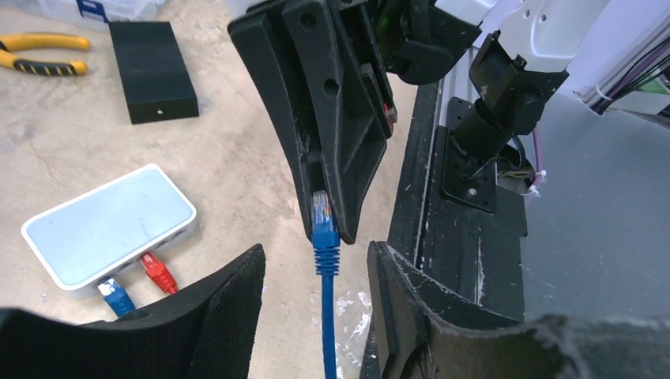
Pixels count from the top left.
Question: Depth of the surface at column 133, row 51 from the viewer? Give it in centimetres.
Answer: Approximately 36.7 centimetres.

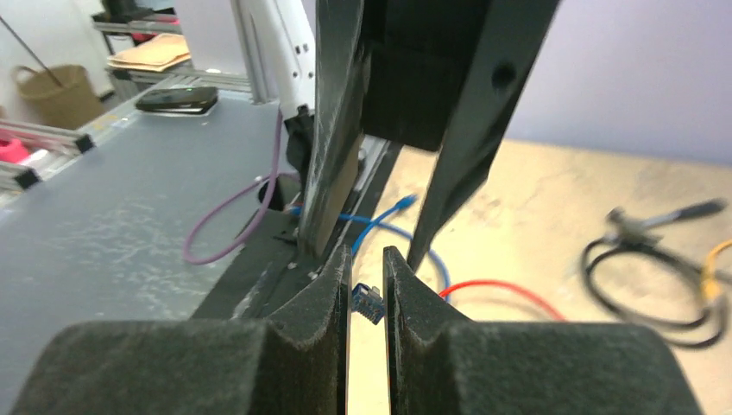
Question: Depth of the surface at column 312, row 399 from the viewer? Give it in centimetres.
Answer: Approximately 7.0 centimetres.

